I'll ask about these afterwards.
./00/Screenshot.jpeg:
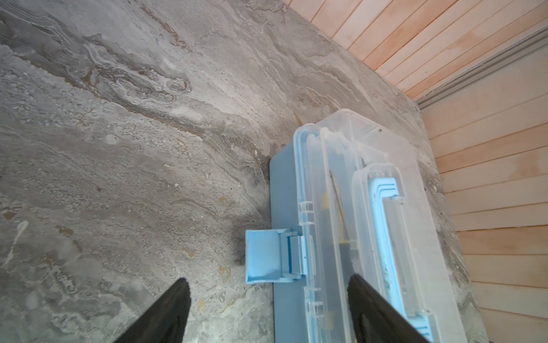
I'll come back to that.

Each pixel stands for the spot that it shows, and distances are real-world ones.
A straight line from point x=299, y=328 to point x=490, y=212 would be 29.2 inches long.
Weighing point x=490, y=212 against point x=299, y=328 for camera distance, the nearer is point x=299, y=328.
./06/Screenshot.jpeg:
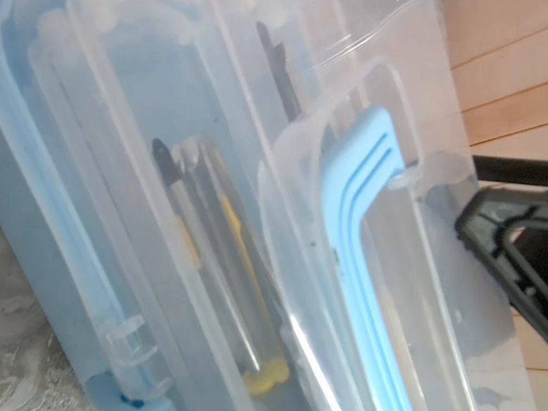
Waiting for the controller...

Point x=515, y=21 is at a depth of 27.7 inches.
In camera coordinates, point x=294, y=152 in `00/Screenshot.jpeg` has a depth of 8.5 inches.
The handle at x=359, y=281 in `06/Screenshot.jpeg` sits 3.8 inches from the camera.
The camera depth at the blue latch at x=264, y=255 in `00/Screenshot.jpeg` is 7.8 inches.
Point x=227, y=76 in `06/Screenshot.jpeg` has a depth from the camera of 3.5 inches.
